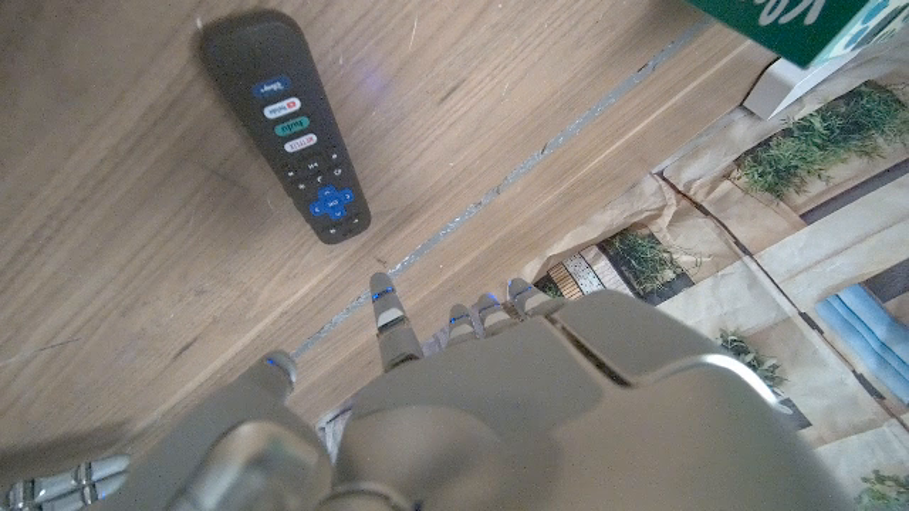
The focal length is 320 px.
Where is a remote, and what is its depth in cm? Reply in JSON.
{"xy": [257, 57], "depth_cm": 13.1}
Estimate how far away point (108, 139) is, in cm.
13.9
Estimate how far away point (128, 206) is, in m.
0.16
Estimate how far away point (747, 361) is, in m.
0.41
